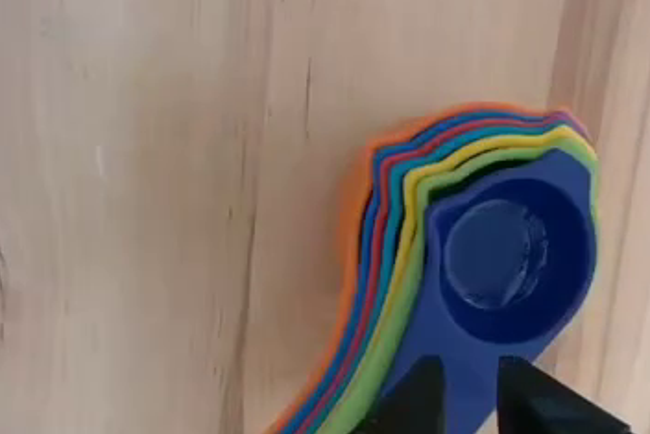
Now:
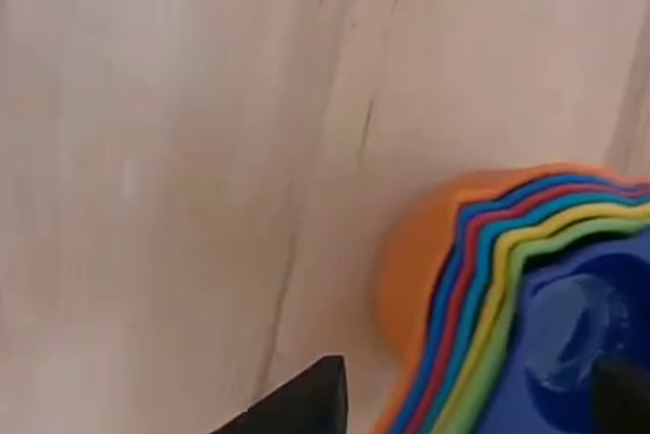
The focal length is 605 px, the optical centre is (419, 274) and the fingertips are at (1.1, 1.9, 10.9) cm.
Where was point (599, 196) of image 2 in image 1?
[502, 129]
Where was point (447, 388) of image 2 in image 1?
[376, 314]
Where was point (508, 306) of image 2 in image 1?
[419, 236]
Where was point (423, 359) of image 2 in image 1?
[357, 290]
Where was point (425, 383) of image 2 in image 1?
[359, 310]
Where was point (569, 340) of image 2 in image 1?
[492, 261]
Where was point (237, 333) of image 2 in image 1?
[214, 283]
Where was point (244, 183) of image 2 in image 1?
[201, 152]
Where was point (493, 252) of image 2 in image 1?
[403, 189]
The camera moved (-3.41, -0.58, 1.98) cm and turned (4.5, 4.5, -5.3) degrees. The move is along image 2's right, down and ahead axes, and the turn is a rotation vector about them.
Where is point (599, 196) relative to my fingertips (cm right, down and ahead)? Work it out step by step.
Same point in image 1: (502, 129)
Lens distortion: small
Corrected for the turn = (502, 129) rotated by (-4.5, -4.5, 5.3) degrees = (464, 185)
Parallax in x = 464 − 599 = -135 px
Pixels from centre = 464 − 419 = 45 px
Depth = (focal length × move right − pixels from centre × move ahead) ÷ parallax = (605 × (-3.41) − 45 × 1.98) ÷ (-135) = (-2063.05 − 89.1) ÷ (-135) = -2152.15 ÷ (-135) = 15.9 cm
Right of the camera = (x − centre x) × depth ÷ focal length = (599 − 419) × 15.9 ÷ 605 = 4.7 cm
Down from the camera = (y − centre y) × depth ÷ focal length = (196 − 274) × 15.9 ÷ 605 = -2.0 cm
From the fingertips = (right, down, depth) − fingertips = (4.7, -2.0, 15.9) − (1.1, 1.9, 10.9) = (3.6, -3.9, 5.0) cm
If I closed now, would that point be between the fingertips? no
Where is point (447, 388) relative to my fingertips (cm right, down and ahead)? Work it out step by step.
Same point in image 1: (376, 314)
Lens distortion: small
Corrected for the turn = (376, 314) rotated by (-4.5, -4.5, 5.3) degrees = (322, 356)
Parallax in x = 322 − 447 = -125 px
Pixels from centre = 322 − 419 = -97 px
Depth = (focal length × move right − pixels from centre × move ahead) ÷ parallax = (605 × (-3.41) − (-97) × 1.98) ÷ (-125) = (-2063.05 − (-192.06)) ÷ (-125) = -1870.99 ÷ (-125) = 15.0 cm
Right of the camera = (x − centre x) × depth ÷ focal length = (447 − 419) × 15.0 ÷ 605 = 0.7 cm
Down from the camera = (y − centre y) × depth ÷ focal length = (388 − 274) × 15.0 ÷ 605 = 2.8 cm
From the fingertips = (right, down, depth) − fingertips = (0.7, 2.8, 15.0) − (1.1, 1.9, 10.9) = (-0.4, 0.9, 4.1) cm
If I closed now, would that point be between the fingertips? no
